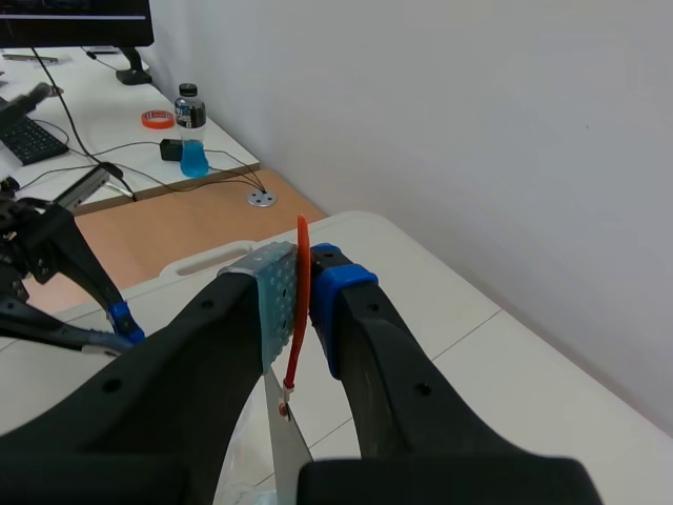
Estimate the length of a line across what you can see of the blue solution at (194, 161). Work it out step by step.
Actual size ≈ 9.0 cm
Opposite edges: (194, 140), (194, 176)
Size in the image = 176 − 140 = 36 px
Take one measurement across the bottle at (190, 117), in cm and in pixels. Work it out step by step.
Actual size ≈ 22.7 cm
Opposite edges: (189, 83), (193, 175)
Size in the image = √((193 − 189)² + (175 − 83)²) = 92 px
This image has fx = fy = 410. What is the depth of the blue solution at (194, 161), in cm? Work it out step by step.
Depth = focal length × actual size ÷ size in the image = 410 × 9.0 ÷ 36 = 102.5 cm
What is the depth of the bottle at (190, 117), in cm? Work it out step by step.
Depth = focal length × actual size ÷ size in the image = 410 × 22.7 ÷ 92 = 101.2 cm
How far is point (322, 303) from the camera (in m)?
0.112
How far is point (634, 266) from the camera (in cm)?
53.5
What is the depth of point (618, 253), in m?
0.544
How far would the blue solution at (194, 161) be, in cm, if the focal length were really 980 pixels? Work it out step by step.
Depth = focal length × actual size ÷ size in the image = 980 × 9.0 ÷ 36 = 245.0 cm
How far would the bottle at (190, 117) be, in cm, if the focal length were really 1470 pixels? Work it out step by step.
Depth = focal length × actual size ÷ size in the image = 1470 × 22.7 ÷ 92 = 362.7 cm
